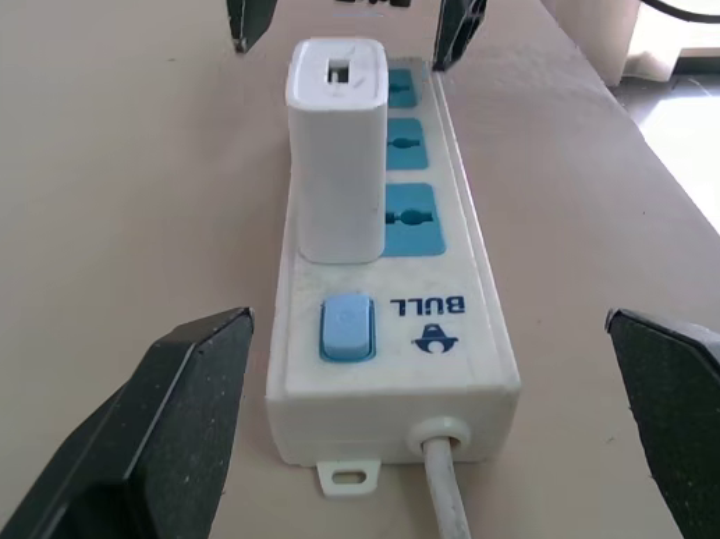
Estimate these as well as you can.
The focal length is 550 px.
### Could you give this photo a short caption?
White adapter plugged into a power strip

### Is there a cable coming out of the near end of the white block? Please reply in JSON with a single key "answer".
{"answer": "yes"}

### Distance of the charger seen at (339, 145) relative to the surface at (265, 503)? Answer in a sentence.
The surface at (265, 503) and the charger seen at (339, 145) sit about 9.1 cm from each other.

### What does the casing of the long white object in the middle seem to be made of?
Plastic

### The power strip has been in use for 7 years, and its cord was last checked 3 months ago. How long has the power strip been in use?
7 years

